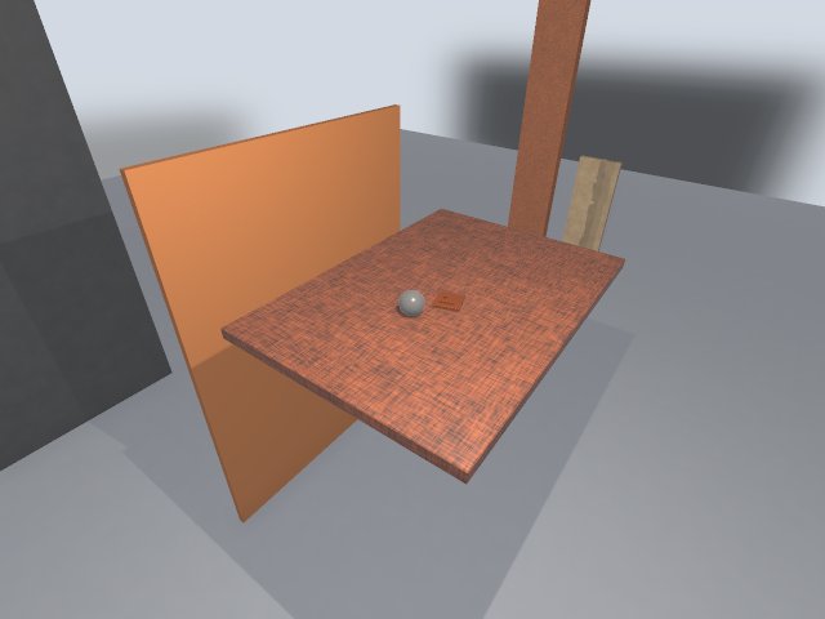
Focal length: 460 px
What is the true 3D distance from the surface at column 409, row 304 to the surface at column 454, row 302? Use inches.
5 in

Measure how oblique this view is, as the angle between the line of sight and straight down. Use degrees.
56°

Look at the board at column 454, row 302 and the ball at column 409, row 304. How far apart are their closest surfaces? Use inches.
1 in

